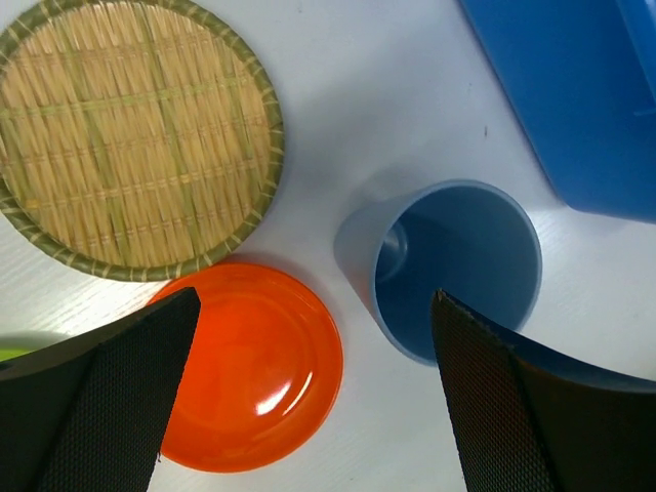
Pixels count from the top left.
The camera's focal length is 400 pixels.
Q: Tell me which of the orange plate at 256,379 and the blue cup at 456,268 is more distant from the lens.
A: The orange plate sits farther back.
Q: Along the viewing direction, how far away is the surface at 584,324?
A: About 356 mm from the camera.
Q: farther from camera: the surface at 50,433 or the surface at 68,226?
A: The surface at 68,226 is more distant.
